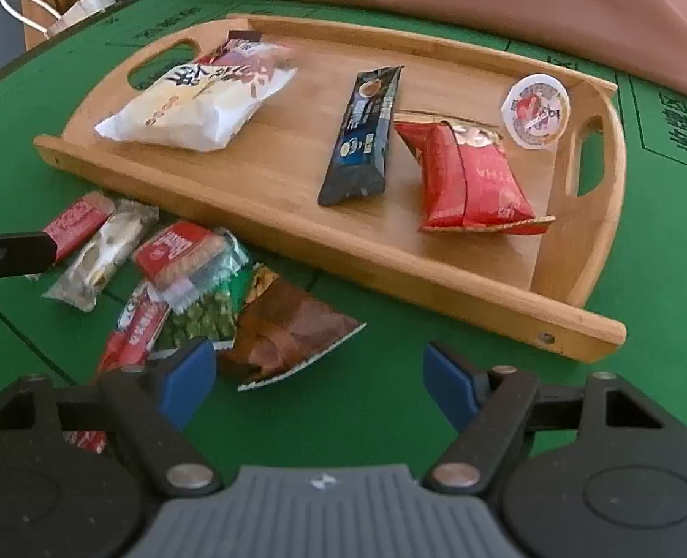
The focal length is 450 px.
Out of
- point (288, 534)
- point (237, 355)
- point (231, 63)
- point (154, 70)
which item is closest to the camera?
point (288, 534)

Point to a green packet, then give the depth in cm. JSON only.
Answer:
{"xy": [202, 316], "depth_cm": 18.1}

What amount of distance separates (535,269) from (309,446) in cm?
13.2

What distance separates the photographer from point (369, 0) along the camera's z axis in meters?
0.464

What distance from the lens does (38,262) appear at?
6.90 inches

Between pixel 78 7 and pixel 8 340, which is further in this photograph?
pixel 78 7

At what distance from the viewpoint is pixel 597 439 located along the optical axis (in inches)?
2.50

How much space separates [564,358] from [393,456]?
0.087 meters

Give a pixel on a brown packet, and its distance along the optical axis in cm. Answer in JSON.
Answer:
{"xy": [294, 335], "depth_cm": 18.0}

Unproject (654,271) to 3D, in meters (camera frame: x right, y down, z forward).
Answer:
(0.177, 0.000, 0.217)

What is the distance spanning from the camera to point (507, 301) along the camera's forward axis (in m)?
0.175

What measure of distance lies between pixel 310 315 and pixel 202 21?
18.98 inches

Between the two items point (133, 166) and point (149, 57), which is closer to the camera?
point (133, 166)

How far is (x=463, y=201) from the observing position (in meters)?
0.198

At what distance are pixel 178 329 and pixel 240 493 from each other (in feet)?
0.460

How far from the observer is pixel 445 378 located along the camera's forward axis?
0.112 meters

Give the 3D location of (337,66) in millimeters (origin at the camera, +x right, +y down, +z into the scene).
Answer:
(-4, -175, 350)

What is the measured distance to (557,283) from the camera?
186 mm

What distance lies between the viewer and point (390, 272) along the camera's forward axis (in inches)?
7.60
